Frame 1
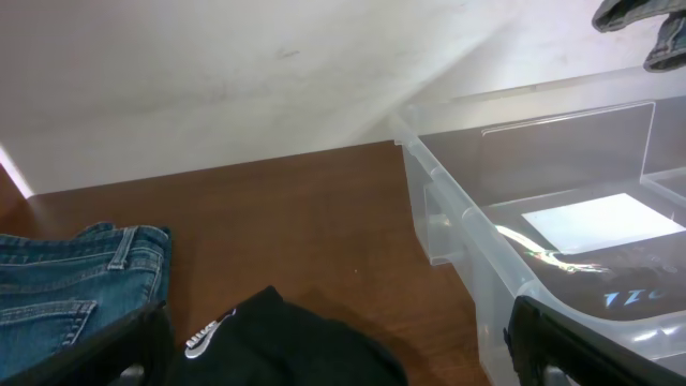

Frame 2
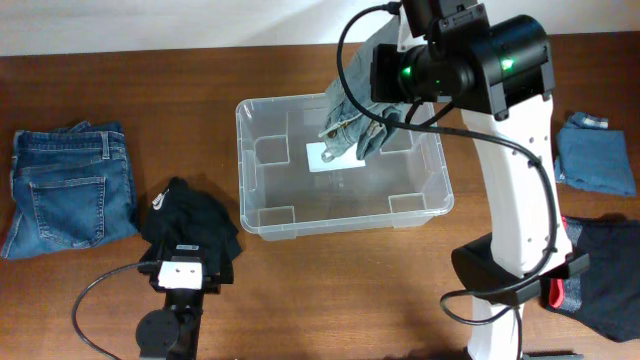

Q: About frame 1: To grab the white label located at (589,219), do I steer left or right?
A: right
